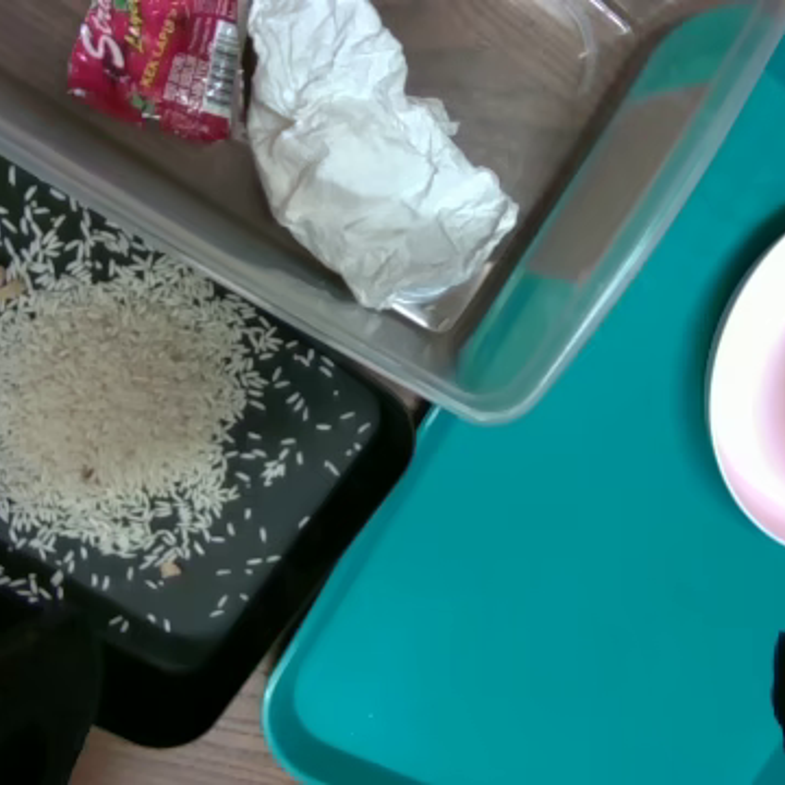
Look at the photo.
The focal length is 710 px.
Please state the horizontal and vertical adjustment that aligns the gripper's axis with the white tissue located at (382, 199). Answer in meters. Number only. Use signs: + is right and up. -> [-0.021, +0.023]
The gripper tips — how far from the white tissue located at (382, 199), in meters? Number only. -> 0.191
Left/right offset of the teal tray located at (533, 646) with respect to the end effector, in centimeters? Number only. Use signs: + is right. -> +4.7
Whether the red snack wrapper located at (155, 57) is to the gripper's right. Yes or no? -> no
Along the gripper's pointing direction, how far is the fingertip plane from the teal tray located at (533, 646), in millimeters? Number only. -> 198
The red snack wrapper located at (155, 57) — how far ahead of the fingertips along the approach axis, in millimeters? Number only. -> 214
